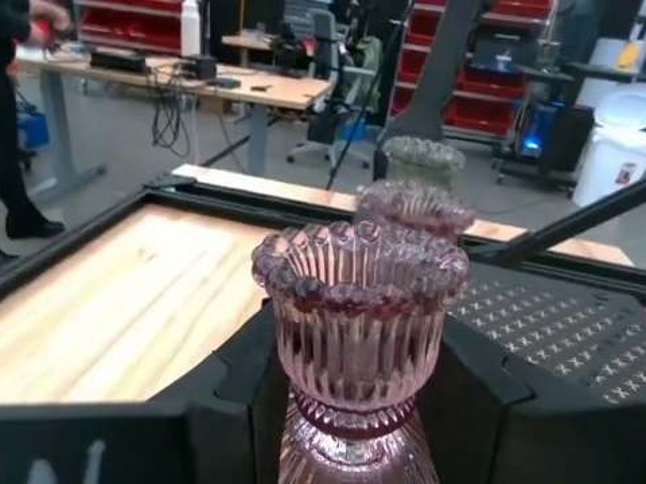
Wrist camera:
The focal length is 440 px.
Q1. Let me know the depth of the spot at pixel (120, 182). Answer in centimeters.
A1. Roughly 282.3 cm from the viewpoint.

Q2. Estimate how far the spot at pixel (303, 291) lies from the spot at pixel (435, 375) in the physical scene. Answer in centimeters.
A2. I'd say 3.3 cm.

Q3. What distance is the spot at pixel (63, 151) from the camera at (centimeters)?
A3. 259.4 cm, roughly.

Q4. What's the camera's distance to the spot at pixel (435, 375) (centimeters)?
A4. I'd say 8.2 cm.

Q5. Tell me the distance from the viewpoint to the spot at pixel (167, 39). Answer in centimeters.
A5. The depth is 455.9 cm.

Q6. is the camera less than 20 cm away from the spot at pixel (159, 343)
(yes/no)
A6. no

